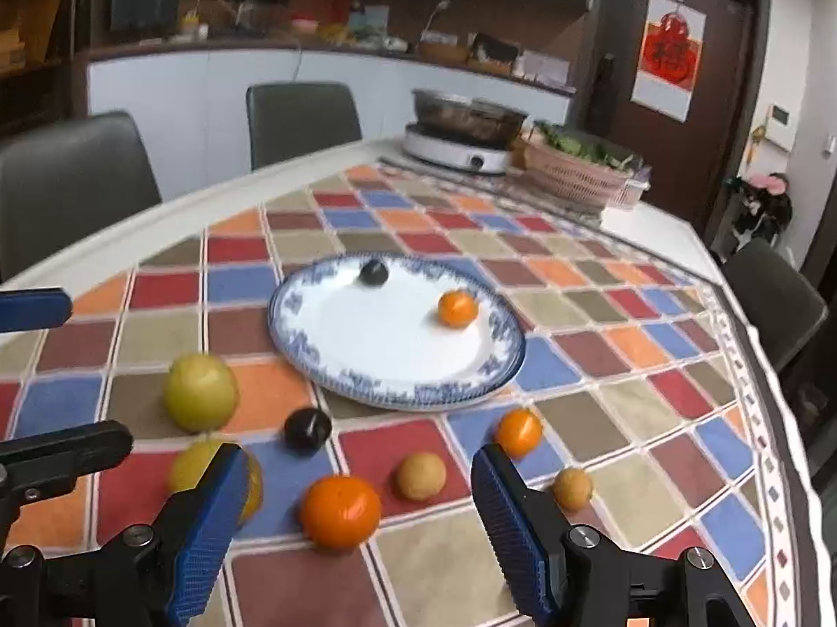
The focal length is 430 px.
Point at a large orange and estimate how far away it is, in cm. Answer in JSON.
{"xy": [340, 511], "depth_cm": 19.2}
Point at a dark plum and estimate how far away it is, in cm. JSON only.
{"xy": [306, 429], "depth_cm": 24.2}
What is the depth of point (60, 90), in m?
0.772
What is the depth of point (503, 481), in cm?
10.0
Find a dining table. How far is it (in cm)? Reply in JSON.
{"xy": [494, 586], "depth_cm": 19.2}
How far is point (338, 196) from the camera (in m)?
0.620
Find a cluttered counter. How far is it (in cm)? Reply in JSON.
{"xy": [247, 42], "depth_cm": 106.6}
